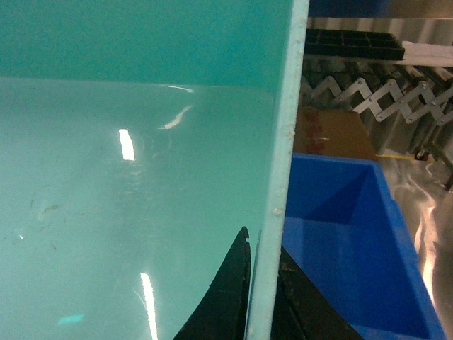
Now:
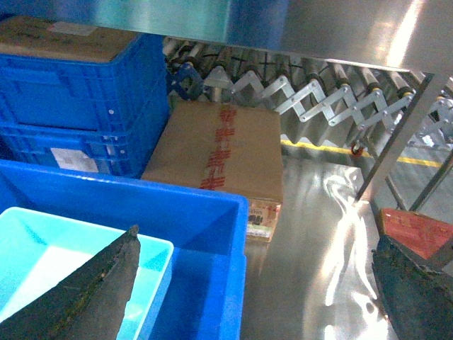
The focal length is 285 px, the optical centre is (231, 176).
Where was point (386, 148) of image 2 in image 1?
out of view
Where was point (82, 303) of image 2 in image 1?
on the gripper
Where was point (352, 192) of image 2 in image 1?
[438, 184]
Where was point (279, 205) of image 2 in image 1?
hidden
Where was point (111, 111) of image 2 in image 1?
hidden
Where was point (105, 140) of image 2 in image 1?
hidden
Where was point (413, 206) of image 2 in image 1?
out of view
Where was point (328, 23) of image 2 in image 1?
out of view
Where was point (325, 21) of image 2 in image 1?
out of view
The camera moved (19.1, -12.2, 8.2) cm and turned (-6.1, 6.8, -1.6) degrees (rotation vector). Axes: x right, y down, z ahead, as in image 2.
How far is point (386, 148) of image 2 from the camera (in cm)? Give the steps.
In image 1: out of view, so can't triangulate
Estimated depth ≈ 86.0 cm
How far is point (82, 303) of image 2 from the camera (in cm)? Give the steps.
In image 1: it moves with the camera, so can't triangulate
Estimated depth ≈ 6.8 cm
